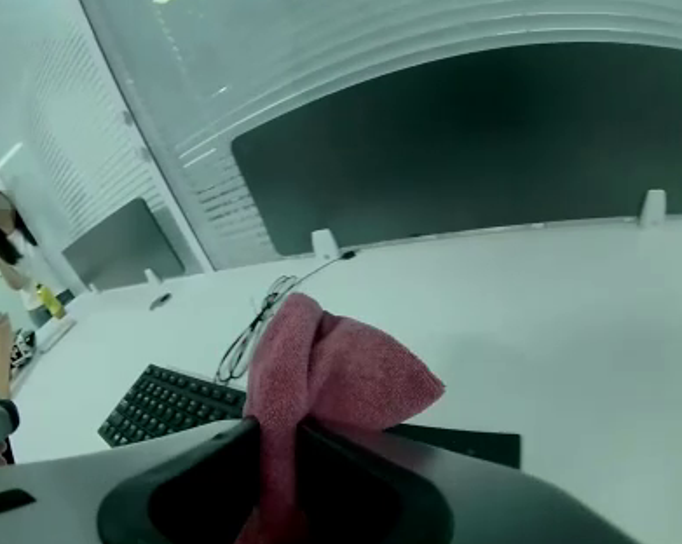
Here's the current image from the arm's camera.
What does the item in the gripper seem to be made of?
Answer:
It seems to be made of soft, fuzzy fabric, like terry cloth.
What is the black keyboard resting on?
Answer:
The black keyboard is on the white desk.
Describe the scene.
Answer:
A gripper holds a crumpled reddish cloth above a long white desk with a black keyboard and a coiled cable on it. Dark divider panels stand along the back of the desk, with glass and blinds behind them. Part of someone is visible at the left edge.
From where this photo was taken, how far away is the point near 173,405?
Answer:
about 0.24 metres
